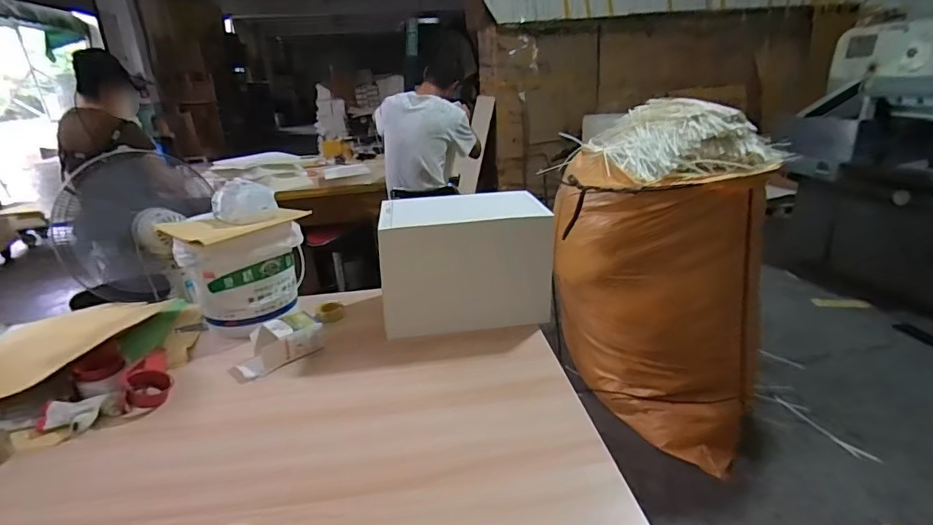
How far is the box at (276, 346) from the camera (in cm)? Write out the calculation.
Endpoints: (230, 370), (322, 326)
True size ≈ 20.4 cm
Size in pixels = √((322 − 230)² + (370 − 326)²) = 102 px
Focal length ≈ 490 px
Depth = focal length × true size ÷ size in pixels = 490 × 20.4 ÷ 102 = 98.0 cm
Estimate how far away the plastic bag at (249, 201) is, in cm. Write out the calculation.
Endpoints: (211, 202), (276, 202)
True size ≈ 14.2 cm
Size in pixels = 276 − 211 = 65 px
Depth = focal length × true size ÷ size in pixels = 490 × 14.2 ÷ 65 = 107.0 cm
